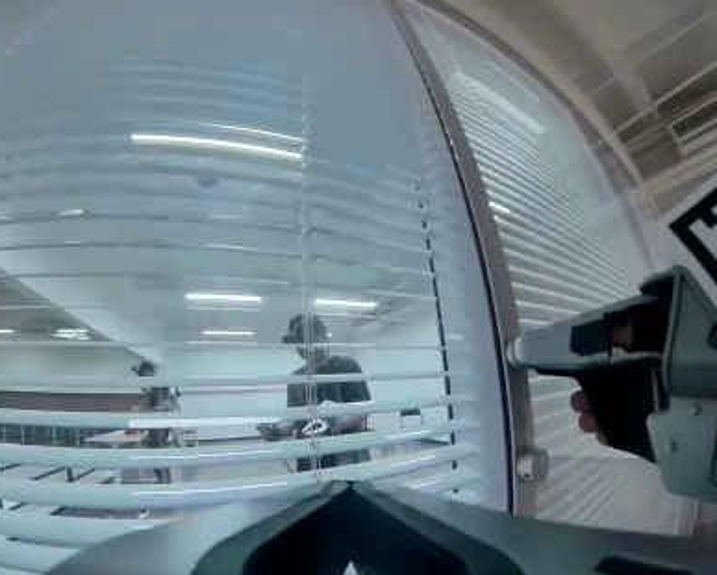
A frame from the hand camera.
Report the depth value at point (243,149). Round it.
I'd estimate 21 cm.

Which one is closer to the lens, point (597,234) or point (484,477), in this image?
I'd say point (484,477).

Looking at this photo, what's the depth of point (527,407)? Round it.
Roughly 21 cm.

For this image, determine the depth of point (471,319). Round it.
That's 23 cm.

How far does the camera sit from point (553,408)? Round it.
About 24 cm from the camera.

